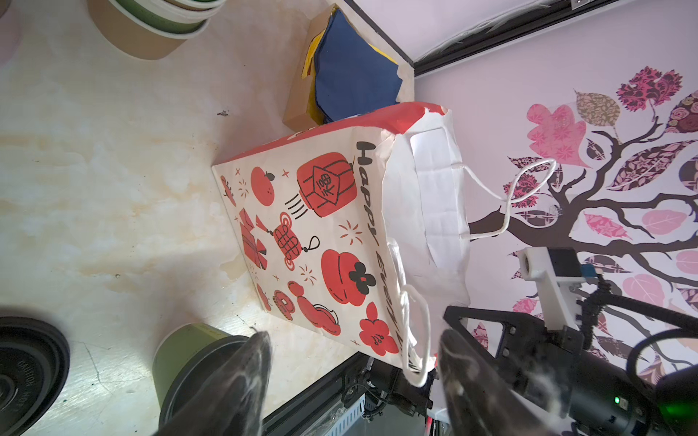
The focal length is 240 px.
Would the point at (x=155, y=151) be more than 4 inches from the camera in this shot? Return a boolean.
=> true
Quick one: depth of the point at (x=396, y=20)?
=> Approximately 25.1 inches.
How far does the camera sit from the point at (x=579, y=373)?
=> I'd say 8.3 inches.
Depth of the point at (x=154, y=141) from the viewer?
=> The camera is 10.5 inches from the point at (x=154, y=141).
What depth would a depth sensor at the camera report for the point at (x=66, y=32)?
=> 8.7 inches, roughly.
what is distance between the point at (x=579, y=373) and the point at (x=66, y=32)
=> roughly 21.1 inches
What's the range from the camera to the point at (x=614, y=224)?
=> It's roughly 21.1 inches from the lens.
